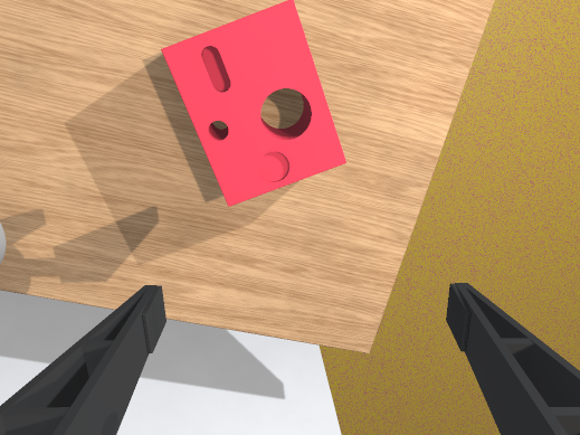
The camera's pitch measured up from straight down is 20 degrees.
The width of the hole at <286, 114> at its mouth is 0.04 metres.
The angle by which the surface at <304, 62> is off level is 0 degrees.
